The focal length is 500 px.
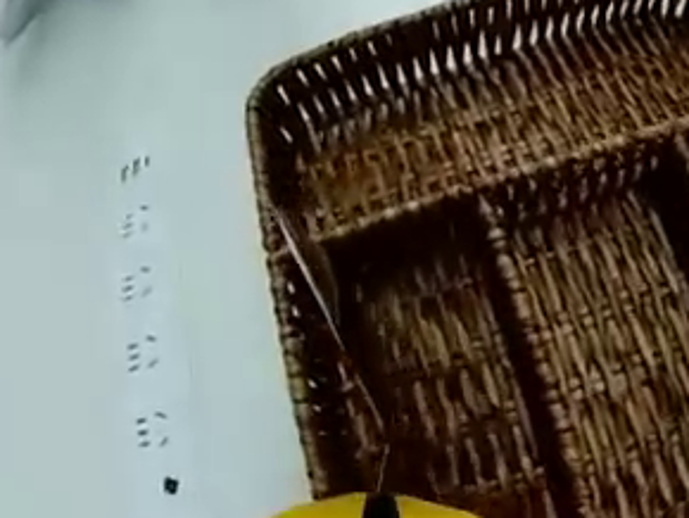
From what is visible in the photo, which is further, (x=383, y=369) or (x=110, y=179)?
(x=110, y=179)

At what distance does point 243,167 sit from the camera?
0.28 m

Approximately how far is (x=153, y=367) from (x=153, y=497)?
0.07 meters

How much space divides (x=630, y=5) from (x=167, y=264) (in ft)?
0.97

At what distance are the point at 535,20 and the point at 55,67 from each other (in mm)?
436

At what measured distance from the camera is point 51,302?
0.977 feet

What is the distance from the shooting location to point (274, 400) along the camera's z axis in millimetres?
224

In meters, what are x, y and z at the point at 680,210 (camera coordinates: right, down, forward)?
(0.136, -0.020, 0.170)

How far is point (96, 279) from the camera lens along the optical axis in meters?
0.29

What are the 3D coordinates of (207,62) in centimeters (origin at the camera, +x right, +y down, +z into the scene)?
(-9.8, -13.6, 32.4)

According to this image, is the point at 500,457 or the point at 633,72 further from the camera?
the point at 633,72

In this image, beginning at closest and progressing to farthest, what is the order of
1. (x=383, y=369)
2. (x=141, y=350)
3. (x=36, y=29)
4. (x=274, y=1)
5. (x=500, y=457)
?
(x=500, y=457)
(x=383, y=369)
(x=141, y=350)
(x=274, y=1)
(x=36, y=29)

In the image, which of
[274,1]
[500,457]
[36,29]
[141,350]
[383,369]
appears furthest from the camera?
[36,29]

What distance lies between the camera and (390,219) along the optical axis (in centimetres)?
18.2

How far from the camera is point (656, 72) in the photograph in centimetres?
21.1

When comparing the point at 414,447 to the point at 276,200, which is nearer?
the point at 414,447

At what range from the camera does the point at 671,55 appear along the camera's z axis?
211 millimetres

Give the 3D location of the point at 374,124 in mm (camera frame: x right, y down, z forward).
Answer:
(15, -69, 250)

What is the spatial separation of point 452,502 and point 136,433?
0.548 feet

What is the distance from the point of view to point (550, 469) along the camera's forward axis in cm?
16.8

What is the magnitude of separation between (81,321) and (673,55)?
377 mm

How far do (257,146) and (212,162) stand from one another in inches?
3.36

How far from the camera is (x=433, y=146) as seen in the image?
23.5cm
